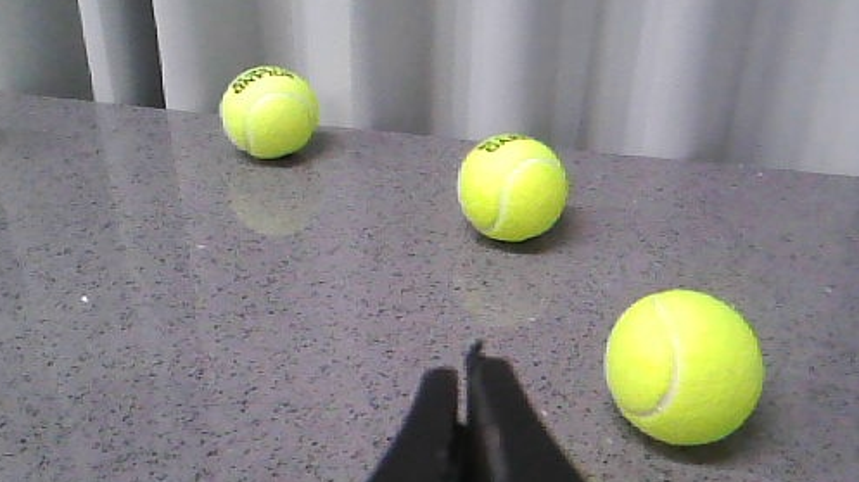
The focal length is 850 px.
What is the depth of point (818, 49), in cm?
63.4
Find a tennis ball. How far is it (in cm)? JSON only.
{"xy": [683, 365], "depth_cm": 35.0}
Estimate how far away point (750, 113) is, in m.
0.677
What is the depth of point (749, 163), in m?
0.692
